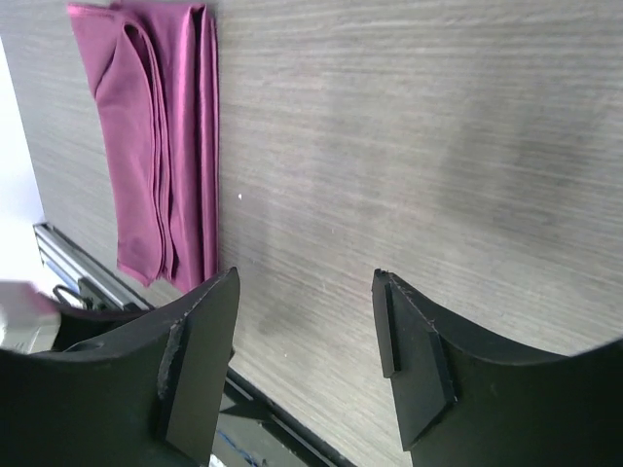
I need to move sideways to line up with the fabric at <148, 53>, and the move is 11.9 cm left.
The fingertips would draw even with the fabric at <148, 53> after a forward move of 19.8 cm.
